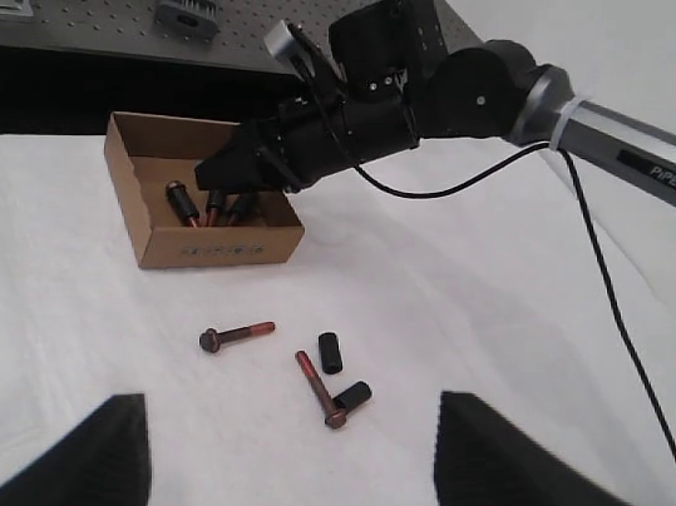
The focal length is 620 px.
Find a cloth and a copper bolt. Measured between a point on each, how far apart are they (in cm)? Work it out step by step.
Cloth: pixel (24, 316), depth ~ 47.9 cm
Copper bolt: pixel (332, 413), depth ~ 51.4 cm
Offset across the image ~ 25.4 cm
Depth offset = 51.4 - 47.9 = 3.5 cm
Total distance = sqrt(offset across the image**2 + depth offset**2) = sqrt(25.4**2 + 3.5**2) = 25.6 cm
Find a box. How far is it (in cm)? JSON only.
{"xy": [152, 150], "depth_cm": 63.5}
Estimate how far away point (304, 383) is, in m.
0.540
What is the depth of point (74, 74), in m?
0.628
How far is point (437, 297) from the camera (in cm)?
68.0
